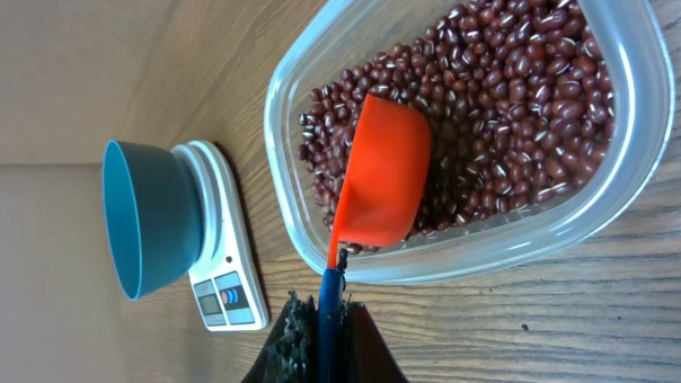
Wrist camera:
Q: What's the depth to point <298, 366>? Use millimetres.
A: 61 millimetres
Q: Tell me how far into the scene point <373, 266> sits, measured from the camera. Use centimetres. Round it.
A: 15 centimetres
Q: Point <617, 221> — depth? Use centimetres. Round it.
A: 15 centimetres
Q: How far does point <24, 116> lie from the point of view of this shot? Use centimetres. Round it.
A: 69 centimetres
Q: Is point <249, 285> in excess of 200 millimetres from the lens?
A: Yes
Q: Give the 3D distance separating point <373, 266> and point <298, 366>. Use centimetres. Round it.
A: 10 centimetres
